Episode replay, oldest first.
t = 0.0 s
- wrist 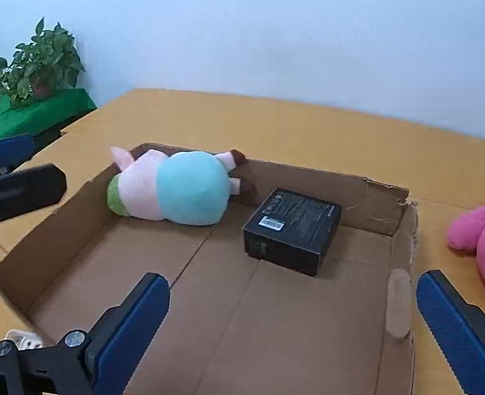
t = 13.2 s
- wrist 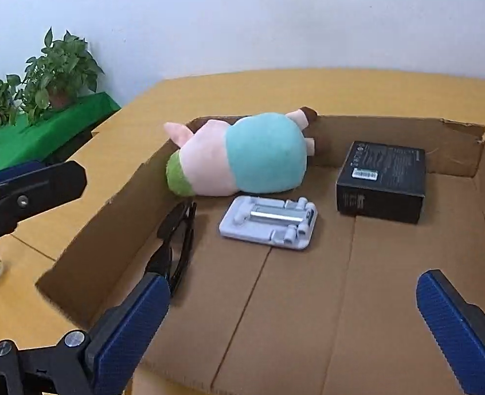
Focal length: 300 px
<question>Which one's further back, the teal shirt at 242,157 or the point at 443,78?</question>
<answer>The point at 443,78.</answer>
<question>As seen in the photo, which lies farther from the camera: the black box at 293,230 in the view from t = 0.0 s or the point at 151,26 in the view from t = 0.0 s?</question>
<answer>The point at 151,26 in the view from t = 0.0 s.</answer>
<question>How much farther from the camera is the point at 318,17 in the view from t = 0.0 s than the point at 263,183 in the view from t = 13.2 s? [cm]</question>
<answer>31.5 cm.</answer>
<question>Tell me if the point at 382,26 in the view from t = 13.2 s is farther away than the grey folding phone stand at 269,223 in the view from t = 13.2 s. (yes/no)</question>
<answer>Yes.</answer>
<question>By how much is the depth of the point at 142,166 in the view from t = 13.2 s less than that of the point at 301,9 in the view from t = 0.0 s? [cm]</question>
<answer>32.0 cm.</answer>
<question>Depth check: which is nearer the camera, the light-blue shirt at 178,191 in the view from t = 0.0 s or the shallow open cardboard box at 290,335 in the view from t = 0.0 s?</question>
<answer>The shallow open cardboard box.</answer>
